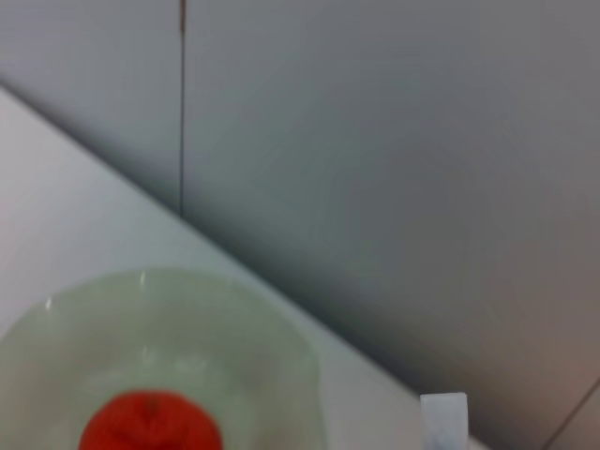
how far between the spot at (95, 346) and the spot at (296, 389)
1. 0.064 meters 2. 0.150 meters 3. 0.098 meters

2

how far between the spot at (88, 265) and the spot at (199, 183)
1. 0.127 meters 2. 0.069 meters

1

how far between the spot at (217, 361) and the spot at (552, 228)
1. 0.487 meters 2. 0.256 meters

2

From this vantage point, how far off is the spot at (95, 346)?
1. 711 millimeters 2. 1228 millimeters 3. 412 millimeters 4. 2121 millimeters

3

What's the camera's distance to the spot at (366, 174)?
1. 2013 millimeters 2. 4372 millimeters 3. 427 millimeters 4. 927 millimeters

3

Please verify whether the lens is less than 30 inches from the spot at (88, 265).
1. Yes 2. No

1

